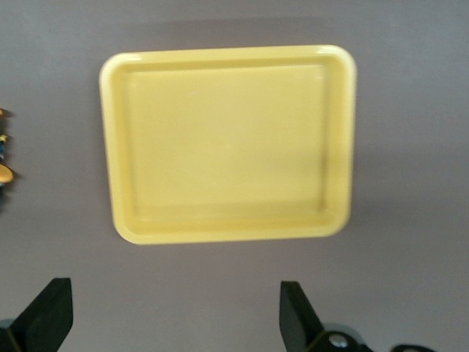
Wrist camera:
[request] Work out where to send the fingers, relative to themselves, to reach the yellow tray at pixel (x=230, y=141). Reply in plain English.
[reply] About 53 millimetres to the right, 47 millimetres up and 349 millimetres forward.
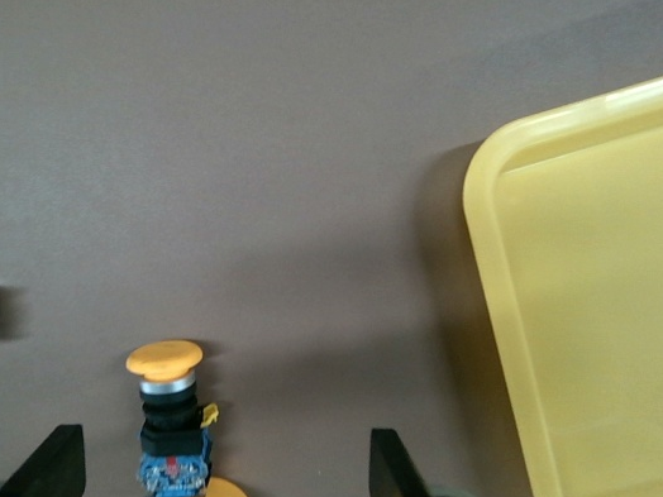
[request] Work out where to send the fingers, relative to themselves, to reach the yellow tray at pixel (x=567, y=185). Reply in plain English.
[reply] About 174 millimetres to the right, 89 millimetres up and 106 millimetres forward.
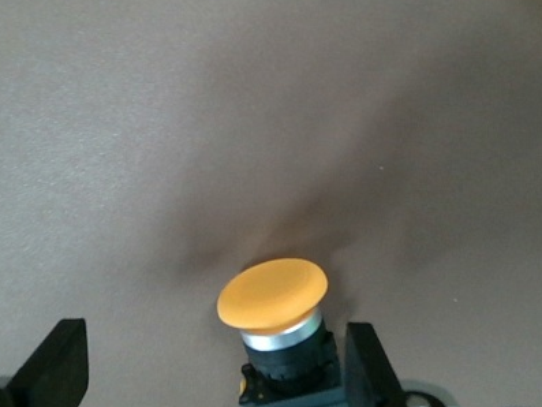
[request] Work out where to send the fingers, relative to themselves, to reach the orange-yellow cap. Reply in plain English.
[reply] About 18 millimetres to the right, 11 millimetres up and 13 millimetres forward.
